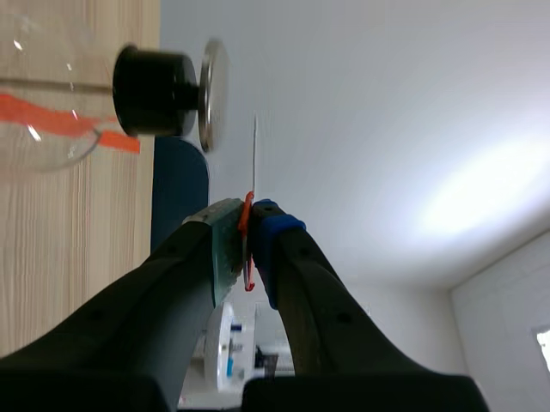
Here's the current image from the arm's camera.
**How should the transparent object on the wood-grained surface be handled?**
It should be grasped gently and steadily, as it may be made of glass and could break or slip.

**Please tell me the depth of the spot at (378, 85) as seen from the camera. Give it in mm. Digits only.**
1141

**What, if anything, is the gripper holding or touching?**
The gripper is holding a thin, light-coloured rod or needle-like item with an orange-red part between its fingertips.

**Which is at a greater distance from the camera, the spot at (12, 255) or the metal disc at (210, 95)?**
spot at (12, 255)

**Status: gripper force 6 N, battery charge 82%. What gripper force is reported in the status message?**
6 N

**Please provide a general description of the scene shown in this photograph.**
The view appears turned on its side, with a light wood-grained surface along the left and a pale ceiling or wall with a bright glow on the right. Dark gripper fingers extend from the bottom edge, near a transparent object with a black cylindrical part and a round metallic disc. Further back, a white structure with some blue and dark items is visible.

